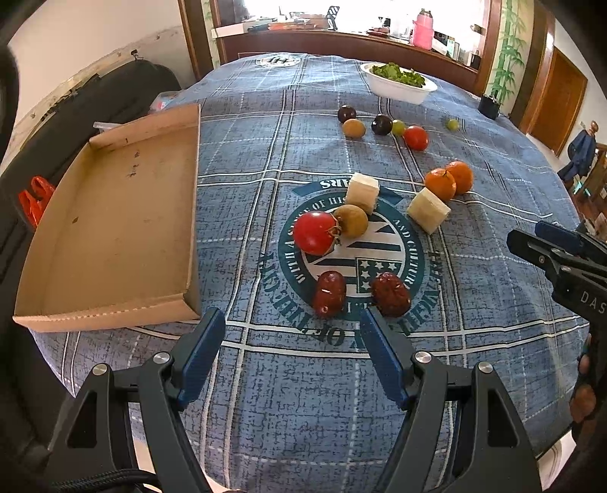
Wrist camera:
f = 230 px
How wide does the hand have to open to take the dark red date at column 329, row 295? Measure in mm. A rough figure will do. Number only.
=> 19
What's the depth to the cardboard box at column 112, row 259? Measure in mm. A rough figure will do. Number only.
=> 168
Teleop here, how wide is the red tomato at column 315, row 228 so I can set the jaws? Measure in mm. A rough figure will do. Number only.
=> 30
How long is the dark red date at column 329, row 295, measured along its longest visible side? Measure in mm. A rough figure will do. Number only.
=> 31
I want to know how far the brown round fruit at column 353, row 129 is from the dark red date at column 329, row 295. Measure in mm. A rough figure will do. Number only.
=> 215
